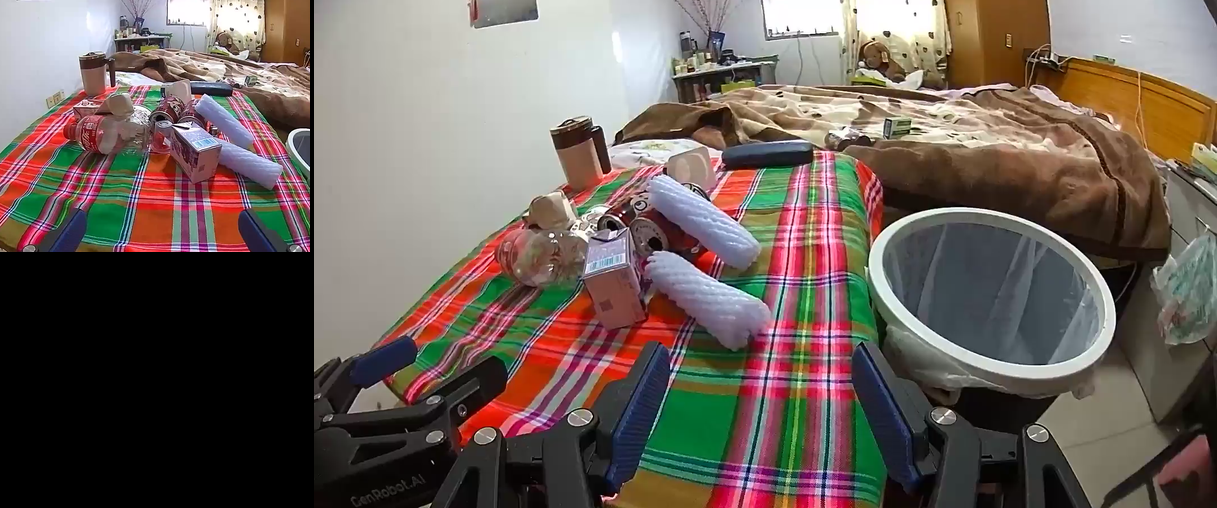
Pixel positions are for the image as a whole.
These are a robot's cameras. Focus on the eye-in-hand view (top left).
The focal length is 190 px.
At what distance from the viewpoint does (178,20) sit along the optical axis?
2.522 metres

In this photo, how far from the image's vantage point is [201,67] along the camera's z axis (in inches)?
46.57

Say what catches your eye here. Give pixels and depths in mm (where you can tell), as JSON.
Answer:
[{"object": "brown lid", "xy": [92, 62], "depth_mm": 514}, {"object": "brown blanket", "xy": [301, 93]}, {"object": "dark case", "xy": [211, 88], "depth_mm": 529}, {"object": "pink milk carton", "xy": [196, 153], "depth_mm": 200}, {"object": "plaid cloth", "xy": [112, 195], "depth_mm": 205}, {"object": "crushed cola bottle", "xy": [105, 135], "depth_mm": 255}]

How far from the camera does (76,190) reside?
21.5 cm

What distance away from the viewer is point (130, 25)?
259.6cm

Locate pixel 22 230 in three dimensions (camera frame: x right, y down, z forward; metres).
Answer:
(-0.153, 0.108, 0.145)

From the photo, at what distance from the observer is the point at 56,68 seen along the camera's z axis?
4.597ft

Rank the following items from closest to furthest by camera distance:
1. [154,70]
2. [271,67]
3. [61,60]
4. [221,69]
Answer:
[154,70] → [221,69] → [61,60] → [271,67]

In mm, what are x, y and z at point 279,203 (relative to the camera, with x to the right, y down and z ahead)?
(155, 90, 178)

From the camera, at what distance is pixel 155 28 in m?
2.625

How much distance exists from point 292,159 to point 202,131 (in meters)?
0.182

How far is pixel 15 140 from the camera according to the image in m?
0.342

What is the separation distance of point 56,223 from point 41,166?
0.419 feet

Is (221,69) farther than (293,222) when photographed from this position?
Yes

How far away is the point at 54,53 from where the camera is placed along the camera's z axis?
132.8 cm

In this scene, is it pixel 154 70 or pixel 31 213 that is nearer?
pixel 31 213

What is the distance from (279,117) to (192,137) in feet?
2.137

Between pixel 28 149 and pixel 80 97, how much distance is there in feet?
0.950
